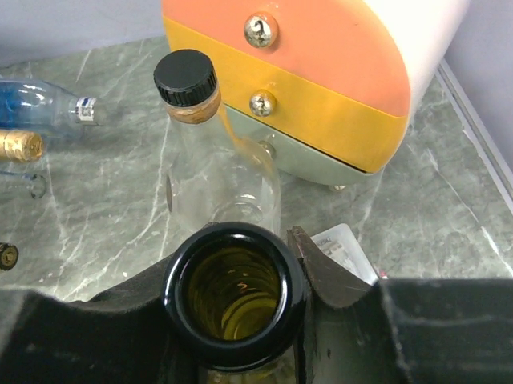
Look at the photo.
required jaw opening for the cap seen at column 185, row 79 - 3 centimetres.
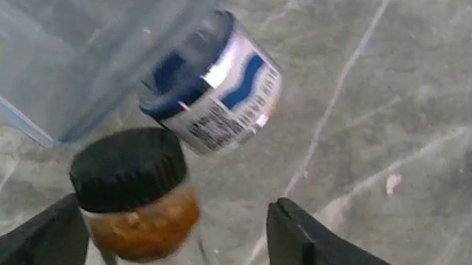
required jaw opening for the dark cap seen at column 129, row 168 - 3 centimetres.
